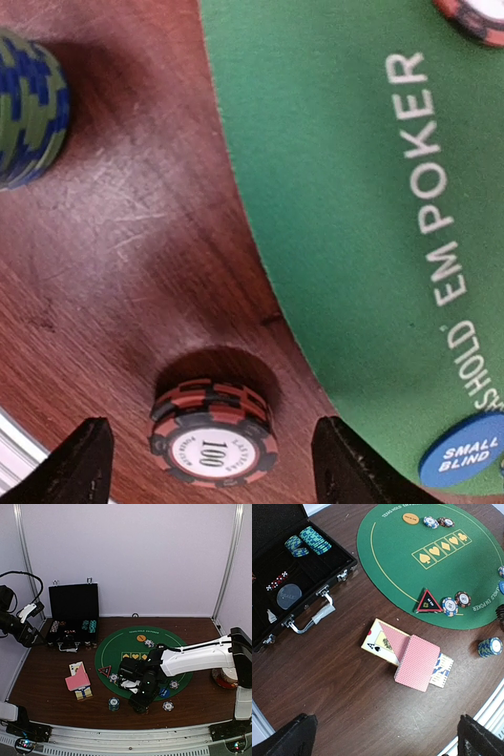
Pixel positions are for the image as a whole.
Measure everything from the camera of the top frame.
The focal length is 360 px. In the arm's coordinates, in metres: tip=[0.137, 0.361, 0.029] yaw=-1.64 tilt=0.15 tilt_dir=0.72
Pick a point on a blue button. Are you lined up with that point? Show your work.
Blue button: pixel (470, 448)
Where the gripper would land: (213, 435)
Offset right in the picture: about 0.108 m
Offset up in the picture: about -0.035 m
Picture right, in the arm's axes = (cos(yaw), sin(yaw)) = (cos(-1.64), sin(-1.64)) = (-0.069, -0.998)
Picture up, in the arm's axes = (-sin(yaw), cos(yaw)) = (0.998, -0.069)
Move = offset right * picture right + offset up * picture up = 0.108 * (-0.069, -0.998) + (-0.035) * (0.998, -0.069) = (-0.042, -0.105) m
Target = tip + move = (0.137, 0.361) + (-0.042, -0.105) = (0.095, 0.256) m
Distance to move = sqrt((-0.042)^2 + (-0.105)^2) = 0.113 m
Lined up (within 0.02 m)? 0.113 >= 0.02, so no
